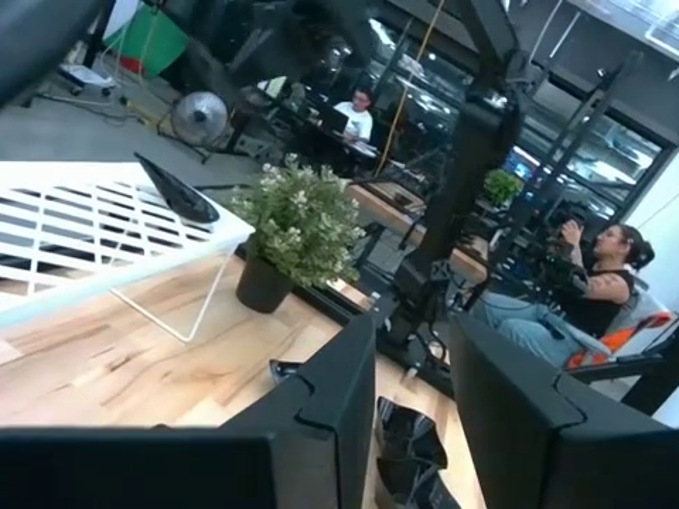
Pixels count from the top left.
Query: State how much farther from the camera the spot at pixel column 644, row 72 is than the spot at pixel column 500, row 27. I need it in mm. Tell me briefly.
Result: 3433 mm farther.
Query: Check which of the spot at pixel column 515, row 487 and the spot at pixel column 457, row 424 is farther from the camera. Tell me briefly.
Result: Looks like the spot at pixel column 457, row 424.
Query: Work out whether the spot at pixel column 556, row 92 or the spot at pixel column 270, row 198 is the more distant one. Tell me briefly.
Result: The spot at pixel column 556, row 92 is the farther one.
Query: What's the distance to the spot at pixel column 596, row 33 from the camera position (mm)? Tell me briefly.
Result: Estimated at 4055 mm.
